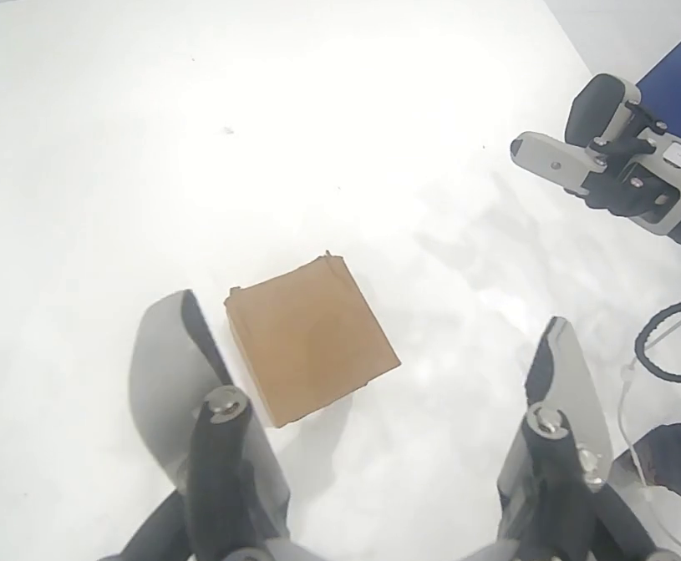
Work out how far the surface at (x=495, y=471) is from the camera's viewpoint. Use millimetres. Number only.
305
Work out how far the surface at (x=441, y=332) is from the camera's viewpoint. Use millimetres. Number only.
343
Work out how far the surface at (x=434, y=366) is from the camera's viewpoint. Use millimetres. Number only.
331
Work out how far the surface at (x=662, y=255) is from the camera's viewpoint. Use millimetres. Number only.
422
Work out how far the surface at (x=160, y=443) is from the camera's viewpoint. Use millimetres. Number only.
91
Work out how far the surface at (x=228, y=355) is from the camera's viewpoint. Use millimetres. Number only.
309
